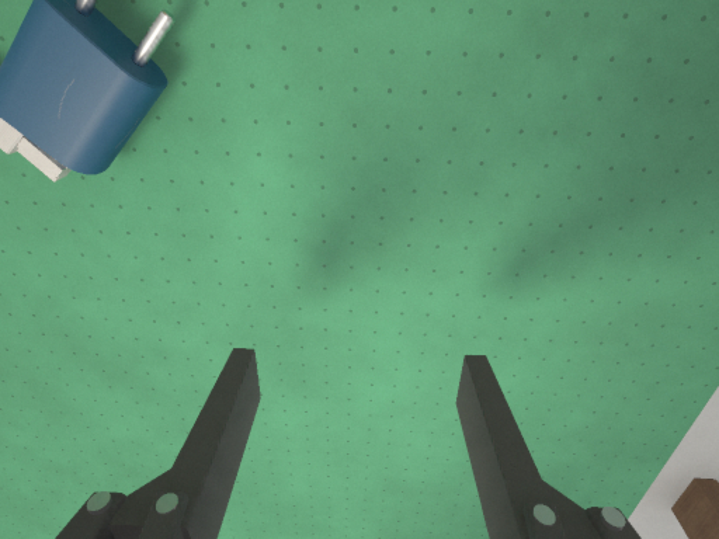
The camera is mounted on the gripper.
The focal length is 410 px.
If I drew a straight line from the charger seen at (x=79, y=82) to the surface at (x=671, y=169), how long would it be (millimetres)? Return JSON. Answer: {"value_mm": 200}
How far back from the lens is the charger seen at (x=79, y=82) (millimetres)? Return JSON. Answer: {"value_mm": 123}
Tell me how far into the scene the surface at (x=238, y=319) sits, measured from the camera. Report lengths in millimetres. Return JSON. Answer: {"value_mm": 195}
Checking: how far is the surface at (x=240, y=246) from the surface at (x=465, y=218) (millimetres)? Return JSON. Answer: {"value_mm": 94}
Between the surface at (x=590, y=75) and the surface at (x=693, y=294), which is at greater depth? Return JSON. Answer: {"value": "surface at (x=693, y=294)"}
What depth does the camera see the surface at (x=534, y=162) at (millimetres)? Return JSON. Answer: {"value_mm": 150}
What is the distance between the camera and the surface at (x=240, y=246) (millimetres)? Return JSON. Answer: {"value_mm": 174}
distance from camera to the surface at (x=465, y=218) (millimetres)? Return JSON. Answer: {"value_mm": 163}
